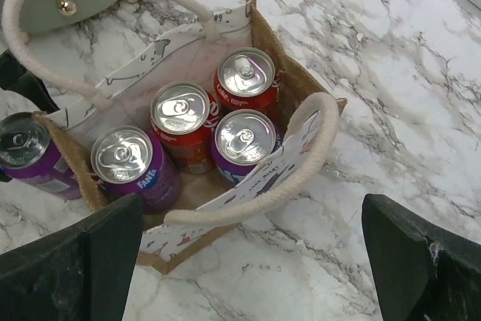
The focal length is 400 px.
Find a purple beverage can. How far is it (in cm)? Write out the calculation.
Position in the image: (130, 160)
Endpoints: (107, 189), (164, 152)
Span in the image = √((164 − 107)² + (189 − 152)²) = 68 px
Actual span ≈ 5.8 cm
Depth = focal length × actual span ÷ span in the image = 400 × 5.8 ÷ 68 = 34.1 cm
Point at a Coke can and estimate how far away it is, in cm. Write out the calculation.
Position in the image: (185, 113)
Endpoints: (151, 123), (212, 130)
Span in the image = √((212 − 151)² + (130 − 123)²) = 61 px
Actual span ≈ 5.4 cm
Depth = focal length × actual span ÷ span in the image = 400 × 5.4 ÷ 61 = 35.4 cm
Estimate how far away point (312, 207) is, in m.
0.45
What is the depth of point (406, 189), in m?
0.46
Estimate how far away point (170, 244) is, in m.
0.36
